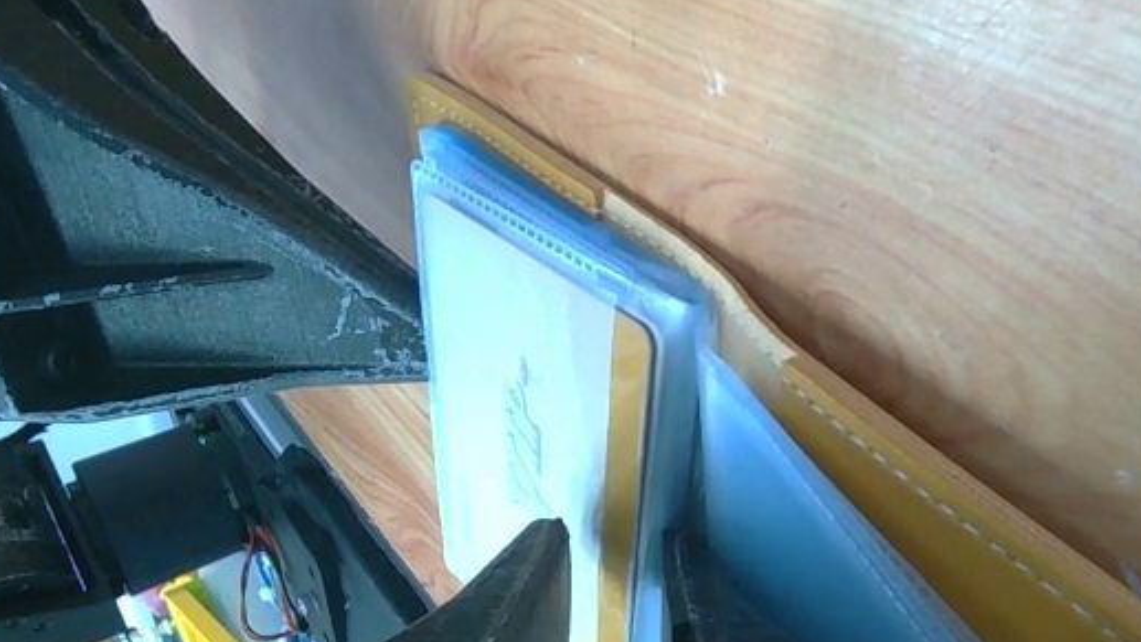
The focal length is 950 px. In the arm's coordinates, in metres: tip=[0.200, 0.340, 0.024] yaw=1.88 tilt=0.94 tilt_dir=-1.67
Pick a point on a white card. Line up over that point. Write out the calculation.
White card: pixel (524, 402)
Where the gripper would land: (612, 543)
Error right in the image ≈ -0.020 m
Error up in the image ≈ 0.018 m
Image right, in the arm's axes = (cos(yaw), sin(yaw)) = (cos(1.88), sin(1.88)) = (-0.304, 0.953)
Image up, in the arm's axes = (-sin(yaw), cos(yaw)) = (-0.953, -0.304)
Move = error right * image right + error up * image up = -0.020 * (-0.304, 0.953) + 0.018 * (-0.953, -0.304) = (-0.011, -0.025) m
New position = tip + move = (0.200, 0.340) + (-0.011, -0.025) = (0.189, 0.315) m
Length of the move = sqrt((-0.011)^2 + (-0.025)^2) = 0.027 m
Already lined up (within 0.02 m)? 0.027 >= 0.02, so no
